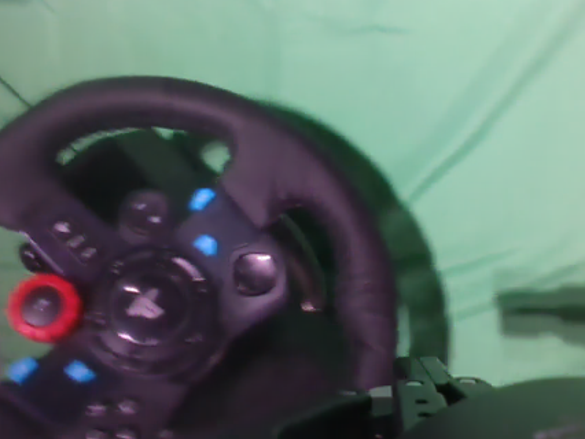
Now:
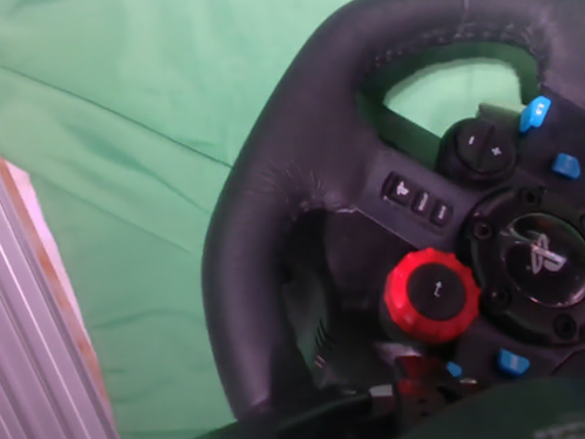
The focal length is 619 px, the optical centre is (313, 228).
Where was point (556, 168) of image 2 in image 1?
[197, 244]
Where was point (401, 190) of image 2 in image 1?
[63, 228]
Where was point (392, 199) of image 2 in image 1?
[53, 233]
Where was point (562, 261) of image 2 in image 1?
[159, 312]
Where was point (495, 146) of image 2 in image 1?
[157, 215]
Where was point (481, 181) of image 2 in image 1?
[136, 238]
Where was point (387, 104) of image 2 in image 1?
[203, 155]
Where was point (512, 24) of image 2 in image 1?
[215, 128]
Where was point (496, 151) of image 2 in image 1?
[156, 219]
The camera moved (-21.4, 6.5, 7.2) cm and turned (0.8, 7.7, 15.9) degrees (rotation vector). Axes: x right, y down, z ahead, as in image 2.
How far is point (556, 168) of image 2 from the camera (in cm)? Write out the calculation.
Same point in image 1: (197, 244)
Lens distortion: small
Without the rotation = (197, 244) rotated by (-0.8, -7.7, -15.9) degrees = (120, 297)
Shift in x = 120 − 556 = -436 px
Pixels from centre = 120 − 313 = -193 px
Depth = (focal length × move right − pixels from centre × move ahead) ÷ shift = (619 × (-21.4) − (-193) × 7.2) ÷ (-436) = (-13246.6 − (-1389.6)) ÷ (-436) = -11857 ÷ (-436) = 27.2 cm
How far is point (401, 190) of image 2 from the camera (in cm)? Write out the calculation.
Same point in image 1: (63, 228)
Lens distortion: small
Without the rotation = (63, 228) rotated by (-0.8, -7.7, -15.9) degrees = (-27, 322)
Shift in x = -27 − 401 = -428 px
Pixels from centre = -27 − 313 = -340 px
Depth = (focal length × move right − pixels from centre × move ahead) ÷ shift = (619 × (-21.4) − (-340) × 7.2) ÷ (-428) = (-13246.6 − (-2448)) ÷ (-428) = -10798.6 ÷ (-428) = 25.2 cm
